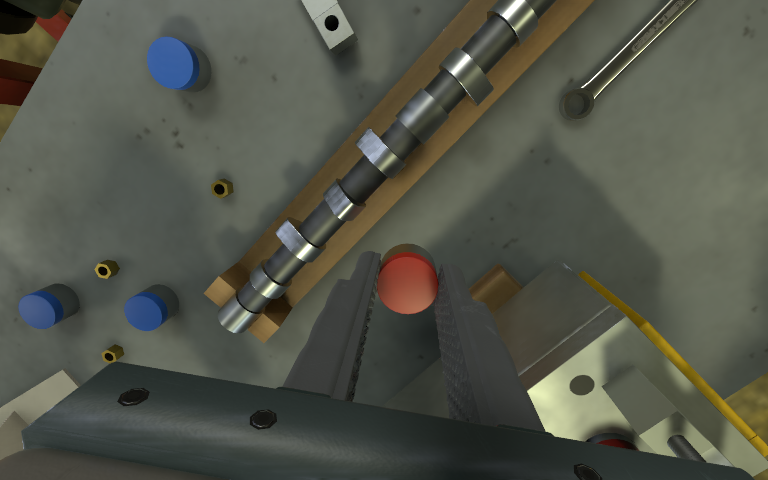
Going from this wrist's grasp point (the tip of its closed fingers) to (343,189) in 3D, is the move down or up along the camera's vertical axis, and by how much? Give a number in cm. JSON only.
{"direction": "up", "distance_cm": 5.4}

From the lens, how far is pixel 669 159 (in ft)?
0.90

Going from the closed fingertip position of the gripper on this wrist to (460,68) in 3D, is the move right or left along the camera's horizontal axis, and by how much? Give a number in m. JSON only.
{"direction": "right", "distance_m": 0.032}

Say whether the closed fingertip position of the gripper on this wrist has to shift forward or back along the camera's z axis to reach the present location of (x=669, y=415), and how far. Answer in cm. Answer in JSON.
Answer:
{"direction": "back", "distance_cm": 4.1}

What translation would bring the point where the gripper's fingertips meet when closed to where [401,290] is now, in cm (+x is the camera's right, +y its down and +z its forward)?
(-0.4, 0.6, -0.8)

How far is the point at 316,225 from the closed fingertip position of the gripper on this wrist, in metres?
0.08

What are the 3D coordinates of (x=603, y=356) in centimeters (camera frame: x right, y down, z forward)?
(11.7, 6.2, 19.8)

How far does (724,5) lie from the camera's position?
9.71 inches

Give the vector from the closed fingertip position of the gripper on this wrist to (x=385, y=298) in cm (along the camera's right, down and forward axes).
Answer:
(-1.2, 1.0, -0.7)

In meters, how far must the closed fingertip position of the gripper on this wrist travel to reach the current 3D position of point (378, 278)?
0.02

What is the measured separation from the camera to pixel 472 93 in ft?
0.74

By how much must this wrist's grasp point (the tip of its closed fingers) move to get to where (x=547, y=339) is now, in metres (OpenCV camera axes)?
(0.085, 0.039, 0.017)

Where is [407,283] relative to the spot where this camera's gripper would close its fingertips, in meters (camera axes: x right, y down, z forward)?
(-0.001, 0.002, -0.010)

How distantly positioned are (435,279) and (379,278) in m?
0.03

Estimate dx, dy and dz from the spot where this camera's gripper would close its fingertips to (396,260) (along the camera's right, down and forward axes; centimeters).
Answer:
(-0.7, -1.0, -1.3)

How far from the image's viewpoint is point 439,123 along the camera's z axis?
0.764 ft

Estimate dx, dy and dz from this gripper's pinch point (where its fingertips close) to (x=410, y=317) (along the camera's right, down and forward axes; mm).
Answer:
(10, 47, 118)

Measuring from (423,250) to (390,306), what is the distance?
37 millimetres

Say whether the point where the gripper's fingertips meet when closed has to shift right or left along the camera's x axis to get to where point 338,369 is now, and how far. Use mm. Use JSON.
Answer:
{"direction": "left", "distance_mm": 25}

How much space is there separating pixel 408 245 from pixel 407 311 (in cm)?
3.7
